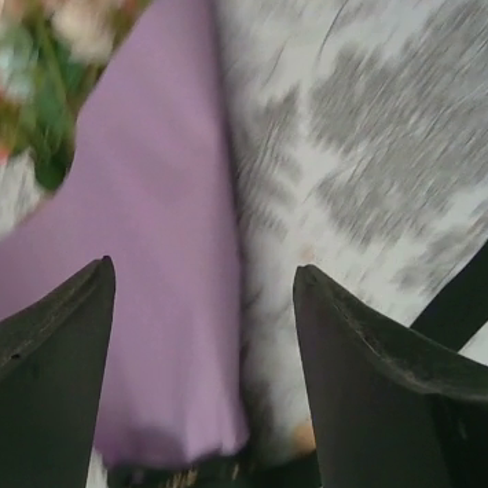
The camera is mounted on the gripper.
To open up the sideways distance to the flowers seen at (x=63, y=0), should the arm shift right or left as seen by the wrist camera?
(A) left (B) right
B

Were the flowers seen at (x=63, y=0) moved across to the gripper's other side, would it appear right of the gripper in the image?
(A) yes (B) no
A

